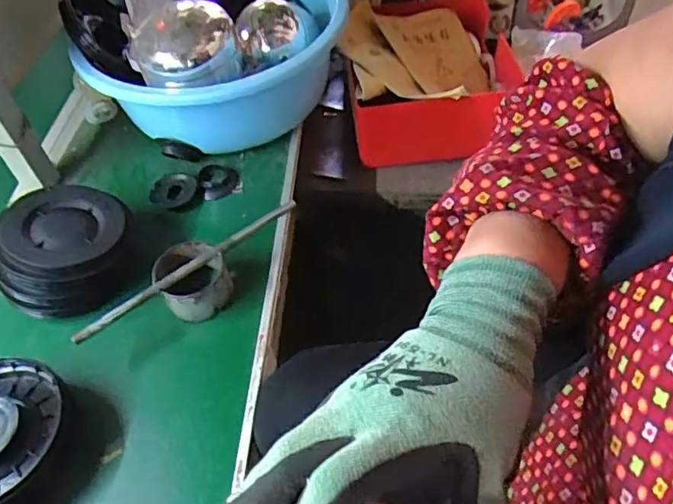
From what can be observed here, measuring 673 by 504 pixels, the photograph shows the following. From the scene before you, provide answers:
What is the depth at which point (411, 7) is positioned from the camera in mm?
1250

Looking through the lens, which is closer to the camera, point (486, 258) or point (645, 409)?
point (645, 409)

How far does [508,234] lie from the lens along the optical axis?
0.318m

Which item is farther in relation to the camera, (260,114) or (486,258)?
(260,114)

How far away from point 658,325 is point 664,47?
15.5cm

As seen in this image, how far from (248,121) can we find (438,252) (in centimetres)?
47.4

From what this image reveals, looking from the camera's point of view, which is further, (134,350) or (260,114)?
(260,114)

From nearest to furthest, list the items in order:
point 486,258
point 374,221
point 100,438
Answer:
point 486,258
point 100,438
point 374,221

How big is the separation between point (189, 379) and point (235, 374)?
47 millimetres

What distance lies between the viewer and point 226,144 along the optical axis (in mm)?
817

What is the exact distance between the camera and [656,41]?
1.018 feet

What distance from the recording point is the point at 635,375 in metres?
0.264

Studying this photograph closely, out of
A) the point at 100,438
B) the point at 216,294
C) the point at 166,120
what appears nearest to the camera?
the point at 100,438

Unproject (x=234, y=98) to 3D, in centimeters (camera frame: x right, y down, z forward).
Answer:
(-12.6, -19.0, 69.8)

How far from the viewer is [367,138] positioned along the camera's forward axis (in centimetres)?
91.4

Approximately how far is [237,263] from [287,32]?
1.302ft

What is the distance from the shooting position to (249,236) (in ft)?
2.178

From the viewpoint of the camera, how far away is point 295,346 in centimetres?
123.0

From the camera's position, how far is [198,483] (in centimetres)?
52.0

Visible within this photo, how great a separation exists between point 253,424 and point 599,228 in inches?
14.59

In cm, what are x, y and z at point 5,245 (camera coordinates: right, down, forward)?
(-34.8, -0.6, 59.8)

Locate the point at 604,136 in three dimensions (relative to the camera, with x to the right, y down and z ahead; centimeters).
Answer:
(15.8, -6.8, 33.1)

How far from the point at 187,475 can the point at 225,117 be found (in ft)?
1.442
